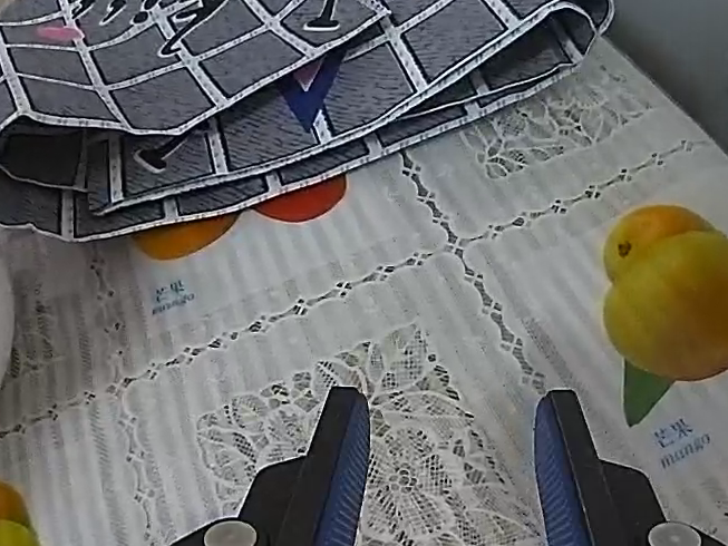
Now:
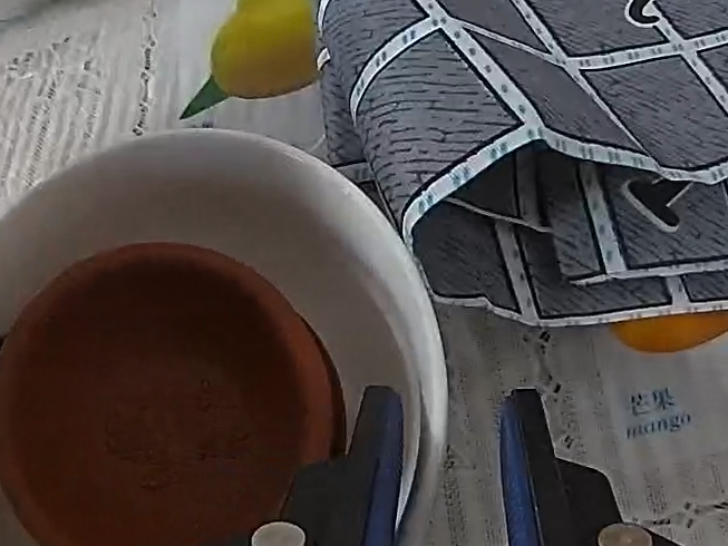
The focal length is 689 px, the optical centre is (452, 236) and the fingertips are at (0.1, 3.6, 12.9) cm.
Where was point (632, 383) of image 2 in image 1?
[157, 281]
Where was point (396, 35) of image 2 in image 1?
out of view
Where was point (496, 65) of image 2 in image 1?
[22, 86]
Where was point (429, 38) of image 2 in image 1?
out of view
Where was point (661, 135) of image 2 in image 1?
[151, 115]
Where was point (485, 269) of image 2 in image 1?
[44, 215]
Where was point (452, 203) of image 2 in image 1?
[5, 174]
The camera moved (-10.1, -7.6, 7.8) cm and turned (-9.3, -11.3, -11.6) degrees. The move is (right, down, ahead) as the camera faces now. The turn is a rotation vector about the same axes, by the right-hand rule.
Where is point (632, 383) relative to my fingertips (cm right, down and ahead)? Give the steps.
In image 1: (157, 281)
Lens distortion: too large to triangulate
Estimated depth ≈ 16.5 cm
Right of the camera ≈ 4.5 cm
Down from the camera ≈ 3.7 cm
Offset = (right, down, depth) − fingertips = (4.5, 3.7, 16.5) − (0.1, 3.6, 12.9) = (4.4, 0.1, 3.6) cm
Between the fingers? no
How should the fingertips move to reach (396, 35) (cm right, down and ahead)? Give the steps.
In image 1: out of view, so can't triangulate
Estimated depth ≈ 14.8 cm
Right of the camera ≈ -1.2 cm
Down from the camera ≈ -4.5 cm
Offset = (right, down, depth) − fingertips = (-1.2, -4.5, 14.8) − (0.1, 3.6, 12.9) = (-1.3, -8.1, 1.9) cm
Between the fingers? no
